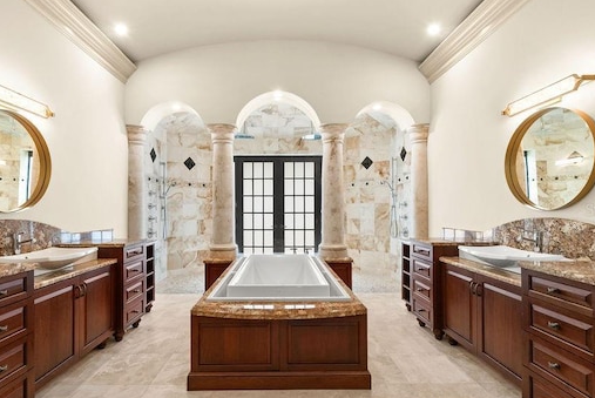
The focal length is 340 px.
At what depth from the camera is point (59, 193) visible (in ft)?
9.91

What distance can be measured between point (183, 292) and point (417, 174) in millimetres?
3633

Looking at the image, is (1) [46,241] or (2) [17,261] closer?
(2) [17,261]

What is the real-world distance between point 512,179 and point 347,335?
6.49 ft

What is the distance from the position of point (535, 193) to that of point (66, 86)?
4.22 metres

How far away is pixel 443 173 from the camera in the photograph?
4.17m

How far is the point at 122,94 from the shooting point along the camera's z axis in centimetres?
427

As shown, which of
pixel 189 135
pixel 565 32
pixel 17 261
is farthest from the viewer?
pixel 189 135

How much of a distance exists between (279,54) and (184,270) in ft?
13.7

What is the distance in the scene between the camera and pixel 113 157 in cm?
397

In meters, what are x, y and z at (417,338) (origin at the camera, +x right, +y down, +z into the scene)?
(1.10, 1.30, 3.19)

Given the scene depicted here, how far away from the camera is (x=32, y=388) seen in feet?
5.96

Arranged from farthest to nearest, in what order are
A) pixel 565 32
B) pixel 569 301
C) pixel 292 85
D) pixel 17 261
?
1. pixel 292 85
2. pixel 565 32
3. pixel 17 261
4. pixel 569 301

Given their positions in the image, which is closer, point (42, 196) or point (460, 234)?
point (42, 196)

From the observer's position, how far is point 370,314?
154 inches

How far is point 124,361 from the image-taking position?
2604 mm

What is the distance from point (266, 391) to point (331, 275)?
1.22 metres

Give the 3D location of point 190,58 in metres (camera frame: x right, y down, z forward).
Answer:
(-1.38, -1.79, 4.32)

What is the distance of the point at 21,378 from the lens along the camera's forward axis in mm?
1741

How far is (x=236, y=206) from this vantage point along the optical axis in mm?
6794

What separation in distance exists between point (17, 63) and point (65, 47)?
683 mm

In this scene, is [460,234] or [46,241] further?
[460,234]

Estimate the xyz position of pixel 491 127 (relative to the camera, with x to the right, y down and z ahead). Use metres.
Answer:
(1.81, -0.67, 3.32)
